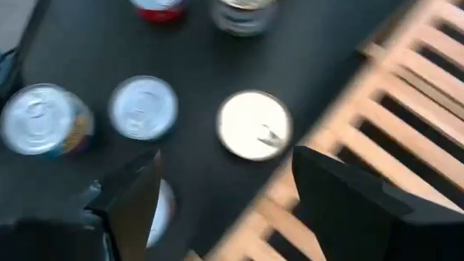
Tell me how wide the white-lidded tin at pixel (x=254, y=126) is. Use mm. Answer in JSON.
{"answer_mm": 89}
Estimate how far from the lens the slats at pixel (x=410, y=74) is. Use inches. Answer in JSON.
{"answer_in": 8.4}
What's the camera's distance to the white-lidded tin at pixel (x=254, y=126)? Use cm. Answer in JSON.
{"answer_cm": 33.9}
